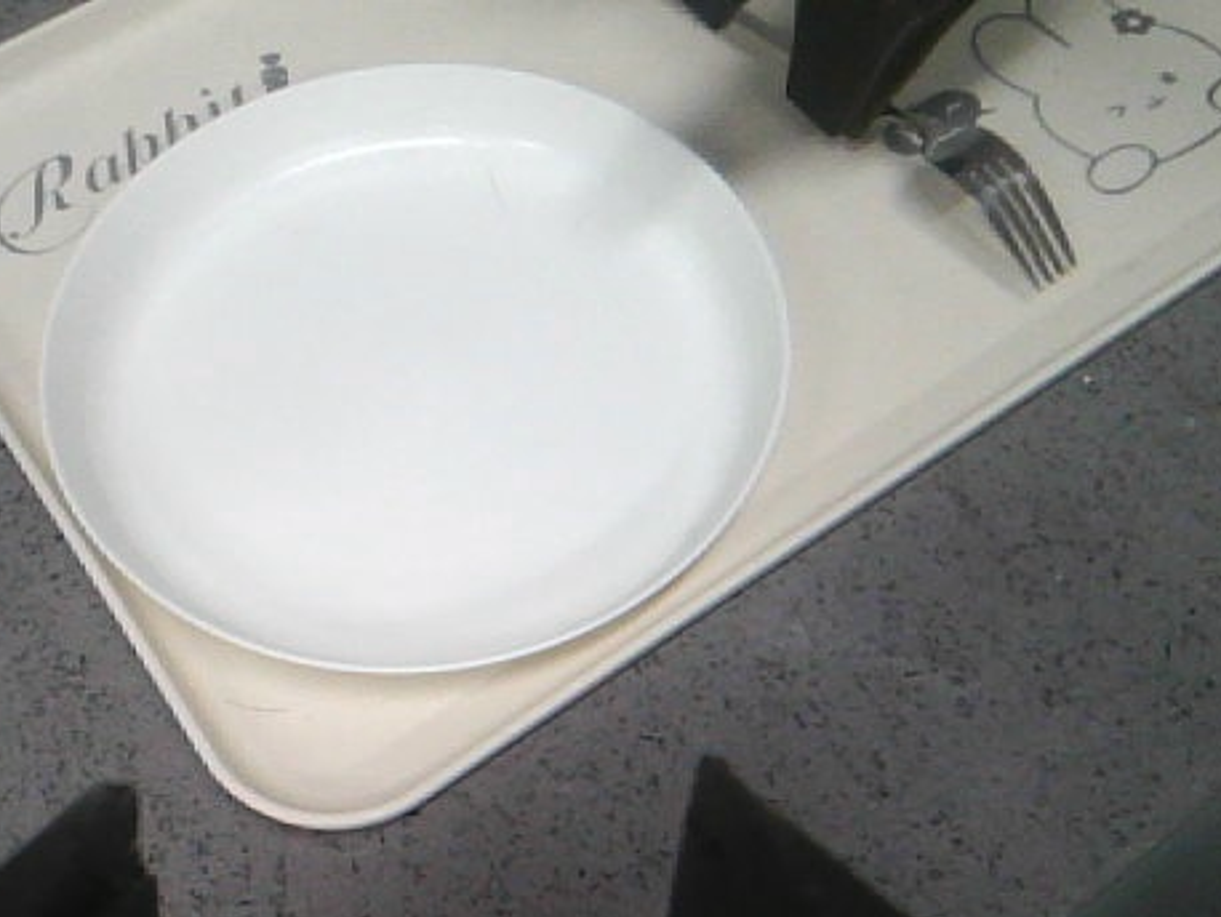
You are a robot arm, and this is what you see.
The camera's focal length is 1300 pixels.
Does the round white plate have a width larger than 0.42 m?

no

What's the depth of the round white plate in this frame? (Unit: m) Tell me briefly.

About 0.335 m from the camera.

How far away does the fork sit from the point where this was shot? (Unit: m) Answer in a sentence.

The depth is 0.352 m.

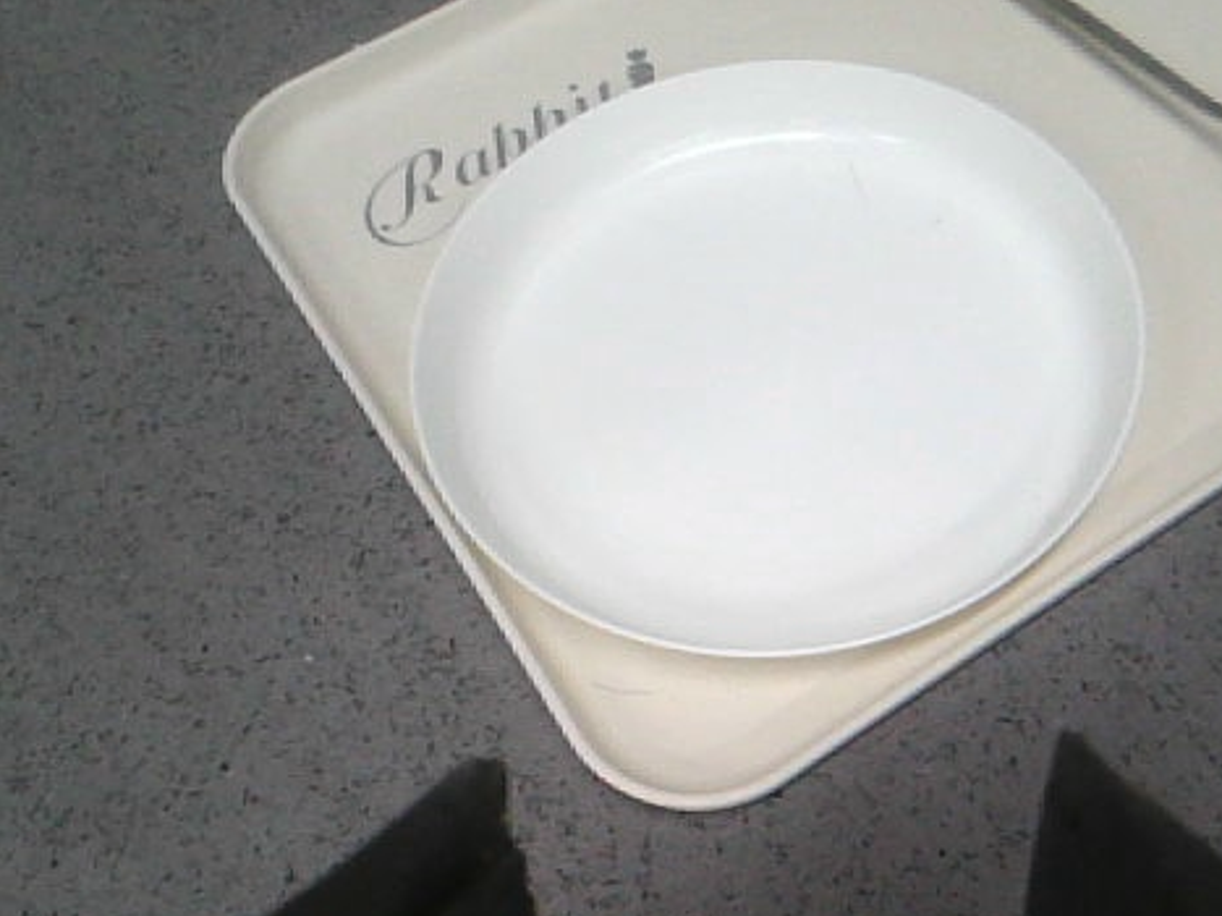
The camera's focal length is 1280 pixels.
What's the depth of the round white plate in this frame? (Unit: m) Tell me briefly.

About 0.336 m from the camera.

How far away does the tray sit from the point where this was shot? (Unit: m) Answer in a sentence.

The depth is 0.383 m.

